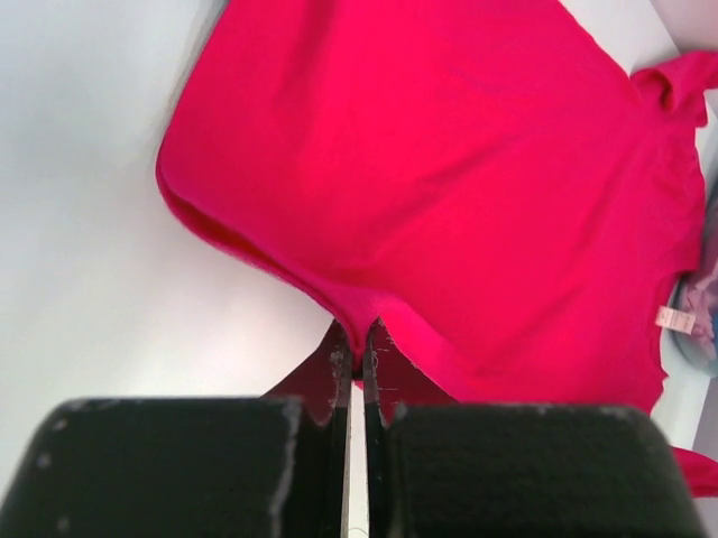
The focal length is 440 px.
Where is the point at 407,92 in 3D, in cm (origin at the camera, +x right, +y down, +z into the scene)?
(3.4, -12.6, 31.3)

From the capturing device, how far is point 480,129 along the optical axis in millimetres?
352

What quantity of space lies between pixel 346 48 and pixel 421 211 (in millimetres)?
123

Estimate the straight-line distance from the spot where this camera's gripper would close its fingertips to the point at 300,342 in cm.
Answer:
14.9

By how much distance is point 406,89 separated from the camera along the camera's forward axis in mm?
312

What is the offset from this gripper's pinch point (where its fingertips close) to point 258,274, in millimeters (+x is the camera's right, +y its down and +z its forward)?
(-61, -14, 122)

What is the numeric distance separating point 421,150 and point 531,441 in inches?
12.15

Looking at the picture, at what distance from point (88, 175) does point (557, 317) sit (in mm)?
404

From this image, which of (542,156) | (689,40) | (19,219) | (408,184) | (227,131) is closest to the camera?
(19,219)

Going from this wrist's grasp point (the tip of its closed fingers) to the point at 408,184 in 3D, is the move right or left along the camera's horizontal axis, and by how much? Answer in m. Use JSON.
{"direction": "right", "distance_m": 0.037}

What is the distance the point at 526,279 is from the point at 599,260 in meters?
0.12

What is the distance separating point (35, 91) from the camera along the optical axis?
0.20m

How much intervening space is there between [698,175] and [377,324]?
2.039ft

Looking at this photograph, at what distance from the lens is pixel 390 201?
12.31 inches

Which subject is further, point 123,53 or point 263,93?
point 263,93

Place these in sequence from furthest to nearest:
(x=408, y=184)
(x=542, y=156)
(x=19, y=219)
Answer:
(x=542, y=156) > (x=408, y=184) > (x=19, y=219)

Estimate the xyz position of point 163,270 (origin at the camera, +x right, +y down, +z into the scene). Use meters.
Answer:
(-0.109, 0.001, 0.241)

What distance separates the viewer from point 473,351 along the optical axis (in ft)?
1.23

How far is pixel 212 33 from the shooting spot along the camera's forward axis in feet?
0.80

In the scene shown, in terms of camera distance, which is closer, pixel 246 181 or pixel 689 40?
pixel 246 181

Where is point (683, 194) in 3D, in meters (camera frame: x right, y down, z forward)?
(0.406, -0.092, 0.538)

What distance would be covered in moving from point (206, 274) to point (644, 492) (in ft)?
0.82

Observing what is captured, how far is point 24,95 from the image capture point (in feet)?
0.67

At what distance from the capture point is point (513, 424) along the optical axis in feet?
0.11

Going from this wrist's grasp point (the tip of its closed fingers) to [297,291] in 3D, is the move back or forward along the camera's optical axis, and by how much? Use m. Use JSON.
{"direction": "forward", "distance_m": 0.138}

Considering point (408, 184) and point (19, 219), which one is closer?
point (19, 219)

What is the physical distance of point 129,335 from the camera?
0.24 meters
